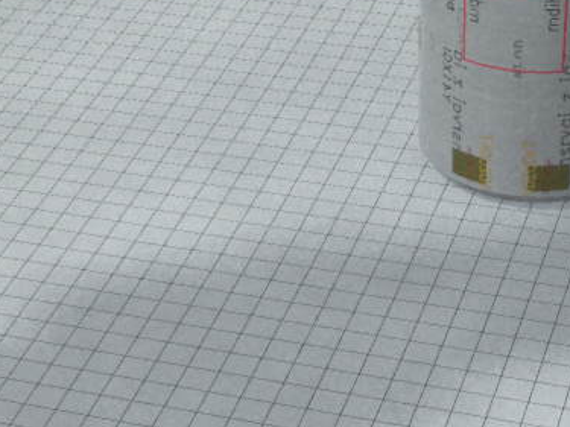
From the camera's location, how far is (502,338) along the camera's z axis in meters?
0.59

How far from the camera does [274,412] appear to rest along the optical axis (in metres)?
0.56

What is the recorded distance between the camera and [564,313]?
23.72 inches

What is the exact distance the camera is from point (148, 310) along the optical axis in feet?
2.00

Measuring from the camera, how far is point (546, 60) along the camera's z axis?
2.039 feet

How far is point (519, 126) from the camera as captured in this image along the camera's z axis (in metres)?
0.64
